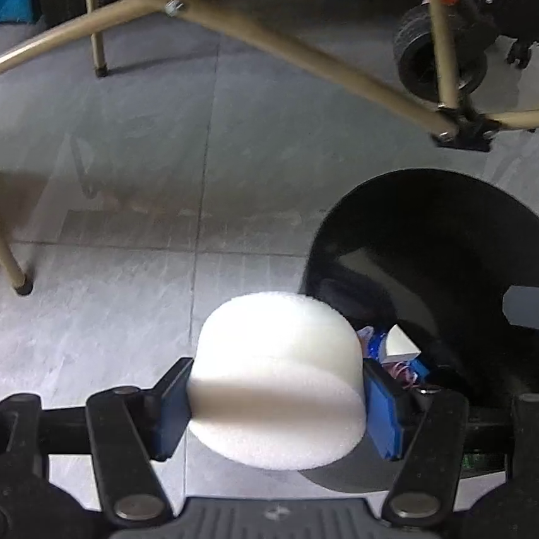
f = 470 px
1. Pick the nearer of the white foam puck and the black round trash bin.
The white foam puck
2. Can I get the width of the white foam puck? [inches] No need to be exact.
2 inches
